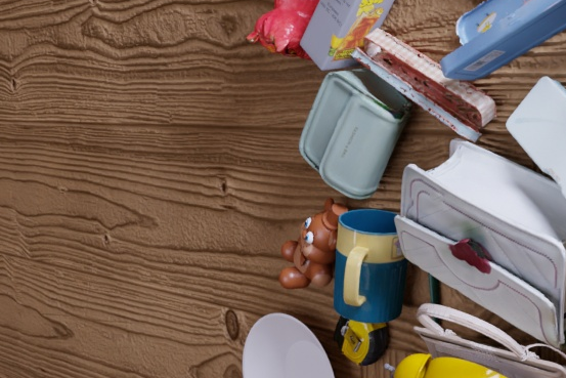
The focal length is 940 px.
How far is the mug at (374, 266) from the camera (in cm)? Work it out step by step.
Edges: (375, 208), (364, 322)
Physical size ≈ 12.5 cm
Size in the image = √((375 − 364)² + (322 − 208)²) = 115 px
Distance from the camera = focal length × physical size / size in the image = 940 × 12.5 / 115 = 102.2 cm
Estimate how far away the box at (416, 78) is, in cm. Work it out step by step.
Edges: (365, 36), (486, 124)
Physical size ≈ 15.9 cm
Size in the image = √((486 − 365)² + (124 − 36)²) = 150 px
Distance from the camera = focal length × physical size / size in the image = 940 × 15.9 / 150 = 99.6 cm
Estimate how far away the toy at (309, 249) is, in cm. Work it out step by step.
Edges: (327, 199), (305, 288)
Physical size ≈ 10.7 cm
Size in the image = √((327 − 305)² + (288 − 199)²) = 92 px
Distance from the camera = focal length × physical size / size in the image = 940 × 10.7 / 92 = 109.3 cm
